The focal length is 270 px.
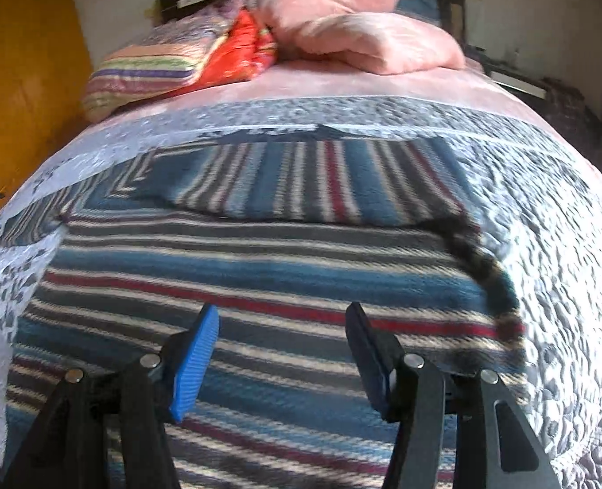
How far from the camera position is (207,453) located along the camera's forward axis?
127 mm

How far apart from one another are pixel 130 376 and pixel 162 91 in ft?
2.670

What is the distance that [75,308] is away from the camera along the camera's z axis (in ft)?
0.665

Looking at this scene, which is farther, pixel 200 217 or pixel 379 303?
pixel 200 217

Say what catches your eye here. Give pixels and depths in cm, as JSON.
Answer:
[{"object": "striped sweater", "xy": [263, 271], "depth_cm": 22.5}]

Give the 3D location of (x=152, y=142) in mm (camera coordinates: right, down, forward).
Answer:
(-293, -204, 457)

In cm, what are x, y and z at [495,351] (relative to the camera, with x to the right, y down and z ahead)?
(14.9, 8.0, 15.6)

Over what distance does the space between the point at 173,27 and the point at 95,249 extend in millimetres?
752

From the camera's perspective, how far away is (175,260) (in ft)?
0.788

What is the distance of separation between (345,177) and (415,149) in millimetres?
108

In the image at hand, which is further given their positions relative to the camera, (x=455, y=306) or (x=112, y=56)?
(x=112, y=56)

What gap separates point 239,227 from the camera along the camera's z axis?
0.263 meters

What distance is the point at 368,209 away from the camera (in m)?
0.251

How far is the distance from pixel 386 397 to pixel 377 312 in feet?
0.421

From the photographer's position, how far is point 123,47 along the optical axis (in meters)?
0.581

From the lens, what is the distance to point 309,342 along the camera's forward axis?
0.595 ft

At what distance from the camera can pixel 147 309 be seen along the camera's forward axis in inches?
8.02

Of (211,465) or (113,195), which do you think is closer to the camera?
(211,465)
